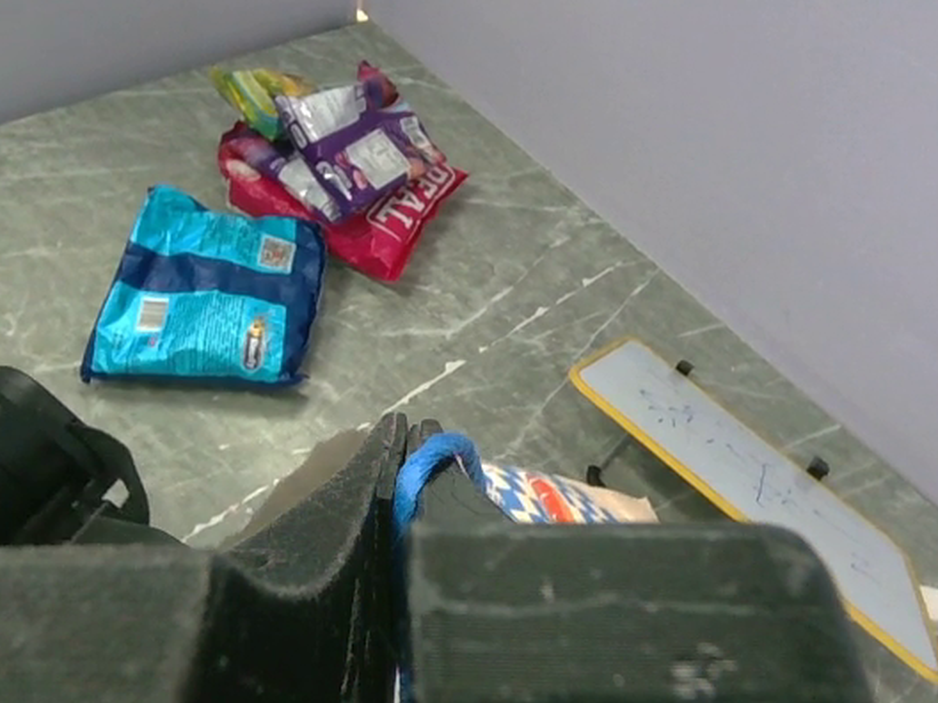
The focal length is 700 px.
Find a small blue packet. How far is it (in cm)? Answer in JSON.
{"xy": [214, 297], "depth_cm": 58.0}
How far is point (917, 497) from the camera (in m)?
0.660
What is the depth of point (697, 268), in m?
0.749
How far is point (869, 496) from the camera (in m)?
0.650
